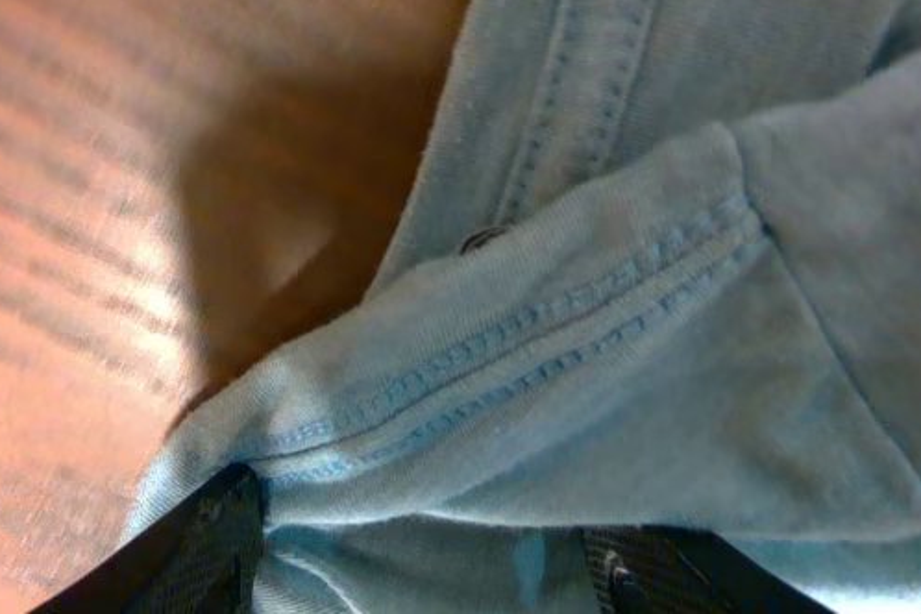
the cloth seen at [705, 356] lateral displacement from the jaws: 1.5 in to the right.
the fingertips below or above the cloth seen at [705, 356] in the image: Below.
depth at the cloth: 3.0 in.
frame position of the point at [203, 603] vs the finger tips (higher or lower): Lower.
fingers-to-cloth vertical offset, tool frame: 1.2 in up.
